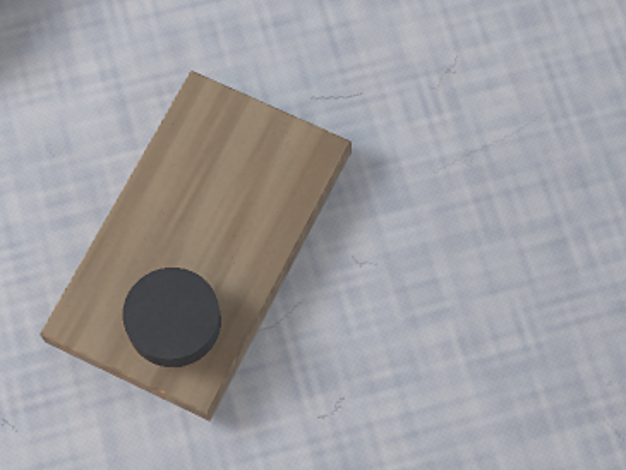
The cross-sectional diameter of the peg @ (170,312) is 1.0 inches.
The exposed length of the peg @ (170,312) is 0.3 inches.
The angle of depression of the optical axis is 69 deg.
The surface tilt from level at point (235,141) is 0 deg.
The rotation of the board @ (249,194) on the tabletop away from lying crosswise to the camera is 64 deg.
